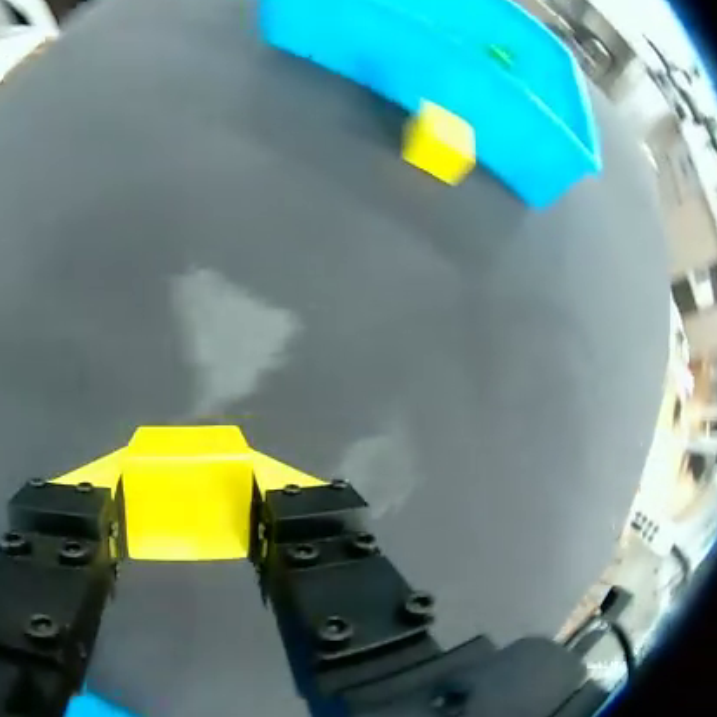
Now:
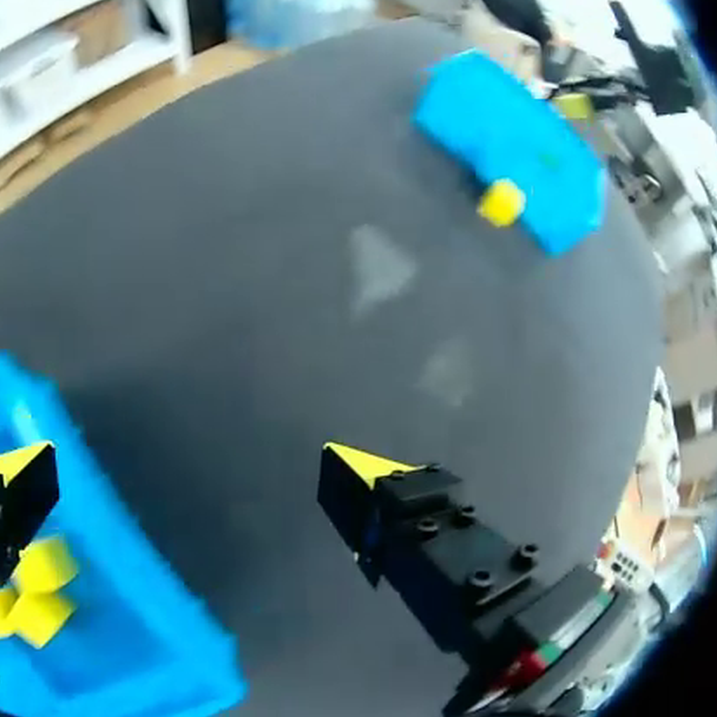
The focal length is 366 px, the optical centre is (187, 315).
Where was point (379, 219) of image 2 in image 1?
[214, 244]
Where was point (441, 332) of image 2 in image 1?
[345, 411]
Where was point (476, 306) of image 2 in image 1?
[408, 342]
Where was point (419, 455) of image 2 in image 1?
hidden
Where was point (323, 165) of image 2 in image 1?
[118, 178]
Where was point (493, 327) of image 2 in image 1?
[441, 365]
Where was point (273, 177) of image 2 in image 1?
[46, 231]
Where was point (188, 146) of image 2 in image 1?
out of view
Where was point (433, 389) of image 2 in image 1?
hidden
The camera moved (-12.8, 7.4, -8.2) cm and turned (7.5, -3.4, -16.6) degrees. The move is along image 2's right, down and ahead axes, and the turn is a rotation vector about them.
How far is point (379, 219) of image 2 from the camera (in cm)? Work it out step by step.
In image 1: (214, 244)
Lens distortion: too large to triangulate
Depth ≈ 26.5 cm
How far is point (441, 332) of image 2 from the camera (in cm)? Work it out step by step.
In image 1: (345, 411)
Lens distortion: too large to triangulate
Depth ≈ 22.9 cm
